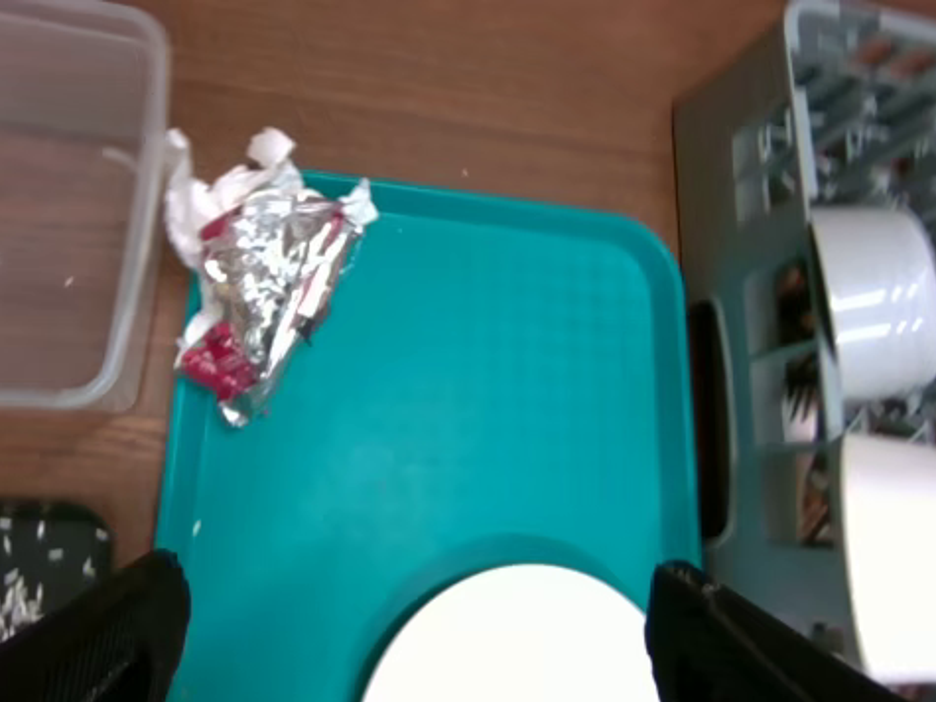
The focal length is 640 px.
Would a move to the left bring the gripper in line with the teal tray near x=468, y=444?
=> Nope.
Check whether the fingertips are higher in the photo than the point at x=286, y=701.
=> Yep.
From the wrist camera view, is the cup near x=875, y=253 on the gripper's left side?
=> Nope.
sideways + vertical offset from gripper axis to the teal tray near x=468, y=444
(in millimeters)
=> Right: 28 millimeters / down: 138 millimeters.
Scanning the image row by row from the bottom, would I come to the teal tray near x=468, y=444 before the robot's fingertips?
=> Nope.
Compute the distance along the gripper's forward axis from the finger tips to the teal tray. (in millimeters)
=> Approximately 243 millimeters.
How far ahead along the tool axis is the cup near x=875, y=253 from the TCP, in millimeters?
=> Approximately 236 millimeters.
